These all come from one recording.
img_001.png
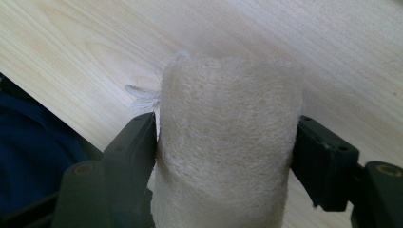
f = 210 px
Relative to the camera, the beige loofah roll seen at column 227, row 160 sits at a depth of 76 mm.
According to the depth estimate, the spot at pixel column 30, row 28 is 151 mm from the camera.
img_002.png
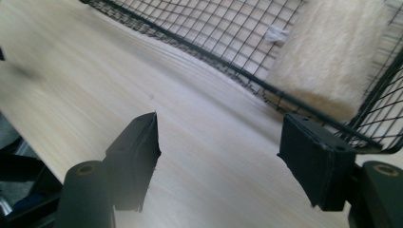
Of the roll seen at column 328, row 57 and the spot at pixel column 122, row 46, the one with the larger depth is the spot at pixel column 122, row 46.
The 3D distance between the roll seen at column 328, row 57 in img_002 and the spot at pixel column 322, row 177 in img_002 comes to 88 mm.
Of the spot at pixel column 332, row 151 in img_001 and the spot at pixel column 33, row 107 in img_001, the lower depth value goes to the spot at pixel column 332, row 151 in img_001.
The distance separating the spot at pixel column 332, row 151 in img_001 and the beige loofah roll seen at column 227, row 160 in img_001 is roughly 35 mm.
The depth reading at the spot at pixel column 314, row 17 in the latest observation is 139 mm.
